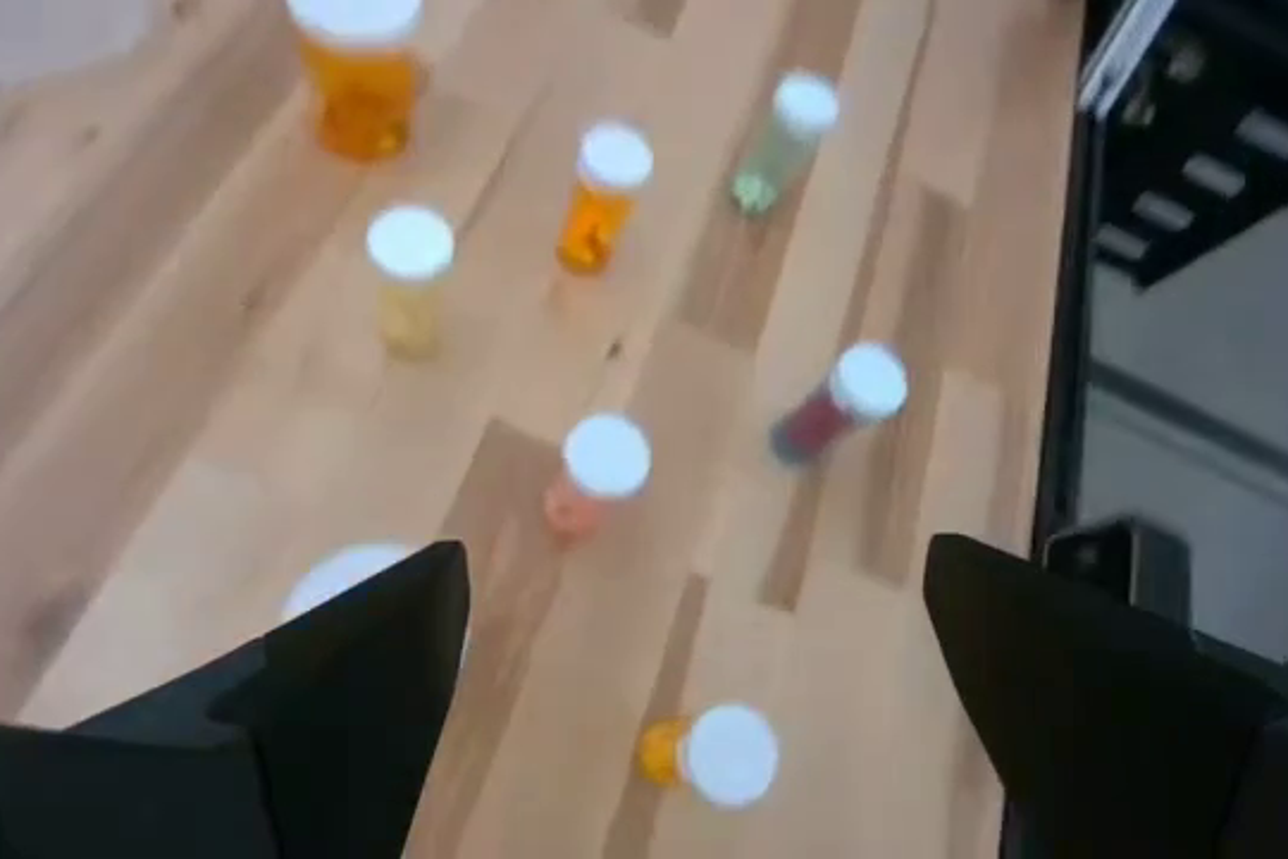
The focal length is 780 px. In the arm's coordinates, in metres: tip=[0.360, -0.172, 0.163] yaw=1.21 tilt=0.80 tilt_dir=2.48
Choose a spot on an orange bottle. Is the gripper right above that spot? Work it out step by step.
Orange bottle: pixel (714, 752)
Going straight down, the gripper lands at: (510, 685)
Offset right in the picture: about 0.047 m
Offset up in the picture: about -0.022 m
Picture right, in the arm's axes = (cos(yaw), sin(yaw)) = (cos(1.21), sin(1.21)) = (0.353, 0.936)
Picture up, in the arm's axes = (-sin(yaw), cos(yaw)) = (-0.936, 0.353)
Move = offset right * picture right + offset up * picture up = 0.047 * (0.353, 0.936) + (-0.022) * (-0.936, 0.353) = (0.037, 0.036) m
Goal = tip + move = (0.360, -0.172) + (0.037, 0.036) = (0.397, -0.136) m
Distance to move = sqrt(0.037^2 + 0.036^2) = 0.052 m
Lined up (within 0.02 m)? 0.052 >= 0.02, so no
